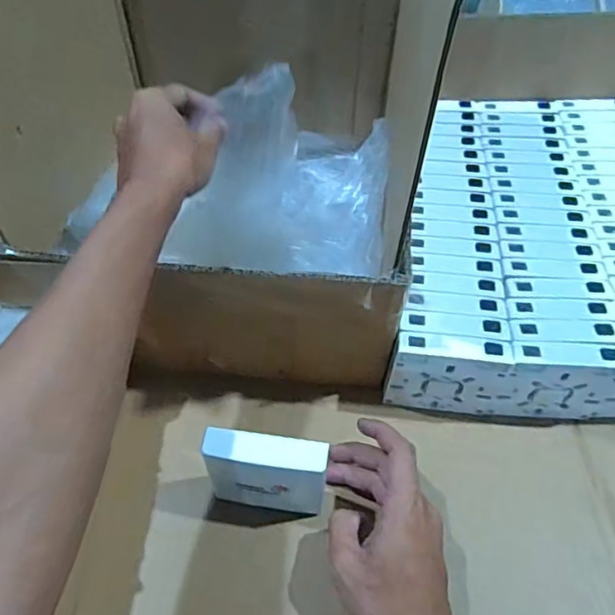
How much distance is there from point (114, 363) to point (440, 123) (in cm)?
46.2

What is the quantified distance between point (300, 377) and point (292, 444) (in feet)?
0.429

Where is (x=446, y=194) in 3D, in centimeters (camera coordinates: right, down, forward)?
(13.2, -11.0, 54.6)

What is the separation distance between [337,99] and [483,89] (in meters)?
0.170

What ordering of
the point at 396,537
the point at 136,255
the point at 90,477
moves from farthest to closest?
the point at 396,537 → the point at 136,255 → the point at 90,477

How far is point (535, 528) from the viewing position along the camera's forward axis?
45.6 centimetres

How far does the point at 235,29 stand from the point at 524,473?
47.9 centimetres

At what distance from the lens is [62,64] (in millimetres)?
443

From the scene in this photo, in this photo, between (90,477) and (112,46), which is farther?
(112,46)

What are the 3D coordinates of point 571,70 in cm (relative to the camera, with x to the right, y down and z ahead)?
(28.6, -26.0, 62.0)

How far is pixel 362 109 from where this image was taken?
25.01 inches

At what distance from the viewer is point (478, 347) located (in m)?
0.445

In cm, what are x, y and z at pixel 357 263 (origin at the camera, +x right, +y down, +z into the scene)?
(4.1, -3.9, 48.1)

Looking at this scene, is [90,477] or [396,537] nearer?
[90,477]

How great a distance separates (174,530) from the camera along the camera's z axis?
433 mm

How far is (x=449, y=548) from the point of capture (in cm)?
43.9

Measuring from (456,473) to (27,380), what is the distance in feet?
1.144

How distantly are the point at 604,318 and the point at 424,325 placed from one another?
0.470 ft

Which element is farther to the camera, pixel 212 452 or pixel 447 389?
pixel 447 389

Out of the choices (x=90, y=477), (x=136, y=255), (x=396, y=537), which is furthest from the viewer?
(x=396, y=537)

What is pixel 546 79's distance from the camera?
62.6 cm

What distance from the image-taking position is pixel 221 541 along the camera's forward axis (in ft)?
1.417

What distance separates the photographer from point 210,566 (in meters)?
0.422
